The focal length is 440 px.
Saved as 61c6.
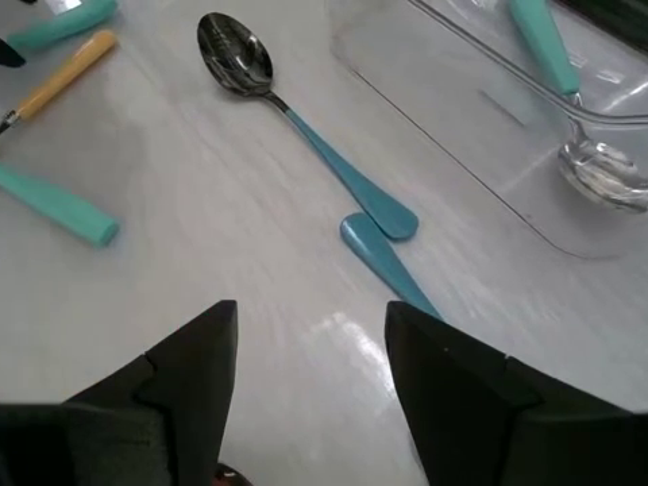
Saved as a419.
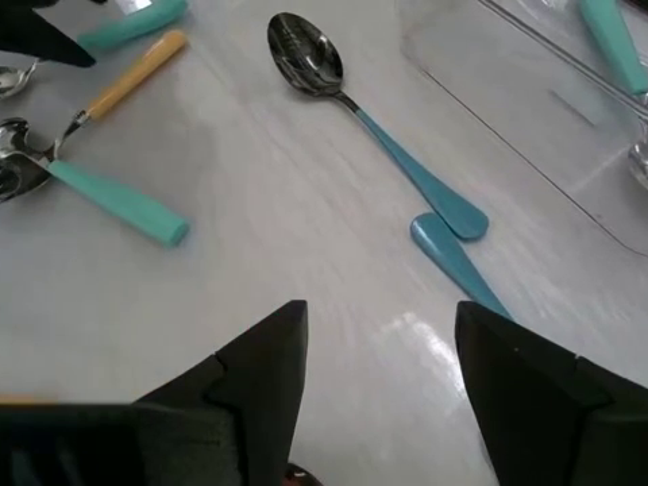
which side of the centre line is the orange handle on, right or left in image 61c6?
Left.
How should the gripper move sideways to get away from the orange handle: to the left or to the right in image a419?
Right.
